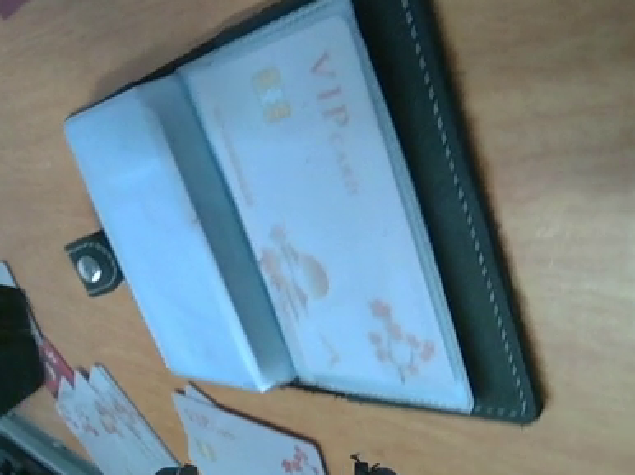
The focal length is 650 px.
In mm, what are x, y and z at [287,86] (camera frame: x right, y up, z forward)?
(-7, 32, 141)

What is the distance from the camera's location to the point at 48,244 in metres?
0.30

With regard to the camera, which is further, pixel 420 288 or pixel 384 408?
pixel 384 408

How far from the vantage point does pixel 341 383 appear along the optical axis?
0.574 ft

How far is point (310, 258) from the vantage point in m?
0.16

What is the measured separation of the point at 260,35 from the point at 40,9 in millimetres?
114

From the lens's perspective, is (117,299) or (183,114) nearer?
(183,114)

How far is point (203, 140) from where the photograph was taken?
6.89 inches

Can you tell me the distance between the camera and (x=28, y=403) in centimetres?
45.1

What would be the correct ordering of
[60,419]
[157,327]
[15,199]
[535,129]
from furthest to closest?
[60,419] → [15,199] → [157,327] → [535,129]

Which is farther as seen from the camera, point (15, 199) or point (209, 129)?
point (15, 199)

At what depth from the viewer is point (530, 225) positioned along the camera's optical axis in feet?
0.42

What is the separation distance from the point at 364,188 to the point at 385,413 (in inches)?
2.93

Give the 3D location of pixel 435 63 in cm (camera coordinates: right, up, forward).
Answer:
(2.2, 3.2, 12.4)

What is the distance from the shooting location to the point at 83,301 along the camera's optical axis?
29.8cm

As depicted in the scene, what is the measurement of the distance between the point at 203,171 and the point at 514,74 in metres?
0.09

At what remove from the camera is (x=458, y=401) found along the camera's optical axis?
0.15 meters

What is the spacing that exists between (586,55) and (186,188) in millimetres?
104

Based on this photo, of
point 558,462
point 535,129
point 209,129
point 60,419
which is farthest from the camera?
point 60,419

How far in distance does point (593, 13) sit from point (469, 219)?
4.3 cm

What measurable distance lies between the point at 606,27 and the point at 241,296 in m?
0.11

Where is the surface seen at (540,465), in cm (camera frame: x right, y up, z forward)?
(5.2, -5.4, 15.2)

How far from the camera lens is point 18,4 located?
225 mm
